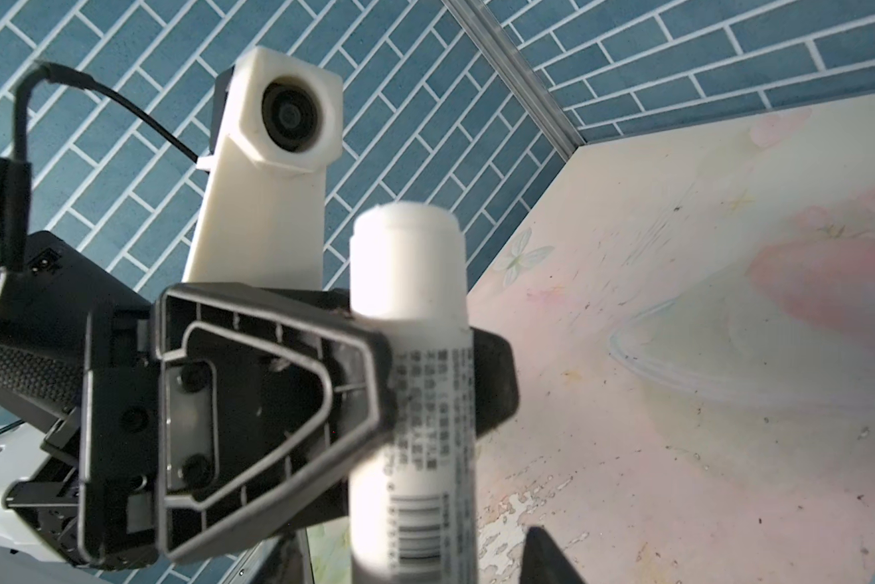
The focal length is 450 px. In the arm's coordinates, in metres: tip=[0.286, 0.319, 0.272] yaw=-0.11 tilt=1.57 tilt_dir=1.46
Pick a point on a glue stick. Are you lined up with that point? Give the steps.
Glue stick: at (409, 430)
Where the gripper would land, going straight down: (401, 552)
Offset right in the image ~ 0.023 m
Offset up in the image ~ -0.002 m
Image right, in the arm's axes = (cos(yaw), sin(yaw)) = (cos(-0.11), sin(-0.11)) = (0.994, -0.110)
Image up, in the arm's axes = (-sin(yaw), cos(yaw)) = (0.110, 0.994)
Move = offset right * image right + offset up * image up = 0.023 * (0.994, -0.110) + (-0.002) * (0.110, 0.994) = (0.023, -0.005) m
Target = tip + move = (0.286, 0.319) + (0.023, -0.005) = (0.309, 0.314) m
Length of the move = sqrt(0.023**2 + (-0.005)**2) = 0.024 m
Lined up (within 0.02 m)? 0.024 >= 0.02, so no
